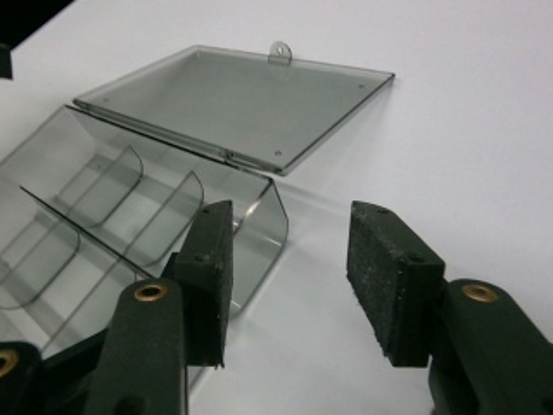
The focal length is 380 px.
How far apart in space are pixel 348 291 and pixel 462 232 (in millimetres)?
58

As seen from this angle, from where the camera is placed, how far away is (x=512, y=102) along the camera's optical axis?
8.22 inches

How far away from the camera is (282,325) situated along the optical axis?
171 millimetres

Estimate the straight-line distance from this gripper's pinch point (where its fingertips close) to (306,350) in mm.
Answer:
75

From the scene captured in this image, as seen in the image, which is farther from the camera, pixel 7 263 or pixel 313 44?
pixel 313 44

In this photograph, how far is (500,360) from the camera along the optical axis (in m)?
0.054

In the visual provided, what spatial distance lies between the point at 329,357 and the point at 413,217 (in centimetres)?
7.8

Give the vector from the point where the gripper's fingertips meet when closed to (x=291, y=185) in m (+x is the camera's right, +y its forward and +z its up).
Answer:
(0.005, 0.104, 0.019)

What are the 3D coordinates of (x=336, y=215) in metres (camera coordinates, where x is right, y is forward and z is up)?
(0.031, 0.197, -0.004)

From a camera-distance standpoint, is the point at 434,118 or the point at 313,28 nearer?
the point at 434,118

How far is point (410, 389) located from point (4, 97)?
1.511ft

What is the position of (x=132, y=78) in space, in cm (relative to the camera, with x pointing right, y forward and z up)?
(-12.4, 31.6, 11.1)

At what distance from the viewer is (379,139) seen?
0.718 feet

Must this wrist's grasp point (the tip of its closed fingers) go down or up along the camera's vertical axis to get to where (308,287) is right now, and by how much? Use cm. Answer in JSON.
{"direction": "down", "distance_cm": 3.1}

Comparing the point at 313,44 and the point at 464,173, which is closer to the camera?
the point at 464,173

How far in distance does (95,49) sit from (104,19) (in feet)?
0.215

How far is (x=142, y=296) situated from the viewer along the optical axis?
0.221ft

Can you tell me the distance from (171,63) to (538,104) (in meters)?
0.270

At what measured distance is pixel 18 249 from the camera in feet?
0.801

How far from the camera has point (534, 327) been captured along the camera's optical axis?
61 millimetres

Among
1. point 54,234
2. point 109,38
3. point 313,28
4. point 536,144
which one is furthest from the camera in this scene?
point 109,38

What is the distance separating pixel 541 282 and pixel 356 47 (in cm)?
19.3

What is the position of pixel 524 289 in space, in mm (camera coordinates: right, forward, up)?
(99, 154, -33)

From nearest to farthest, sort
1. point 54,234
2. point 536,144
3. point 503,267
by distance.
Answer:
point 503,267, point 536,144, point 54,234

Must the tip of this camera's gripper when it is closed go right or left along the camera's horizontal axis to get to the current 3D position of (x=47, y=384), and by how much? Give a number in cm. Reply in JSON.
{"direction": "left", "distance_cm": 4.1}

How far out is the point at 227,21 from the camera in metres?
0.347

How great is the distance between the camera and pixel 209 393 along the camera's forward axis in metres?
0.162
